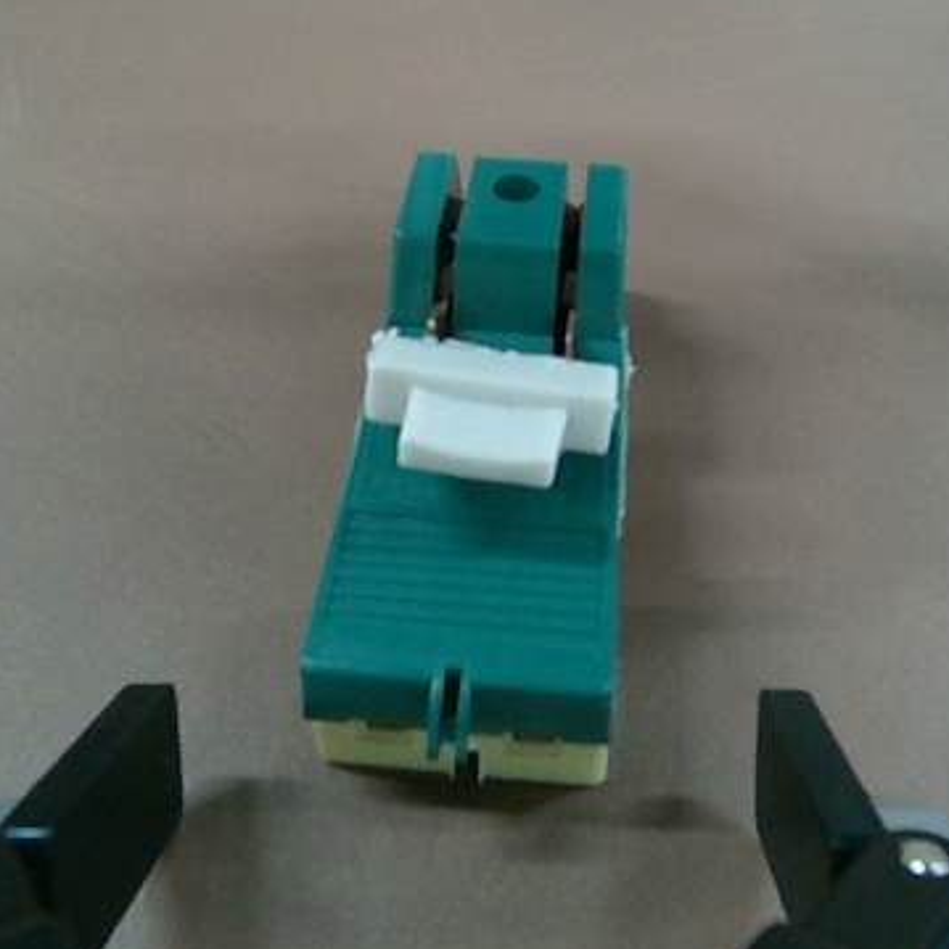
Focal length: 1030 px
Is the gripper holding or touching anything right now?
No, its jaws are open and empty.
Starting from the current fingertip position, how should the arm move in the gripper frame to reach the cream-white handle at [485, 408]? Use cm.
Right 0.3 cm, up 5.6 cm and back 0.8 cm.
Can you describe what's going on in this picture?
A green plastic knife switch with a white handle and a pale yellow base rests on a plain brownish surface. Two black gripper fingers are visible at the lower left and lower right corners. Nothing else is placed on the surface around the switch.
How far apart are the fingertips and the switch at [474, 540]? Use cm.
3.8 cm.
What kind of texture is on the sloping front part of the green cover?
Parallel horizontal ridges
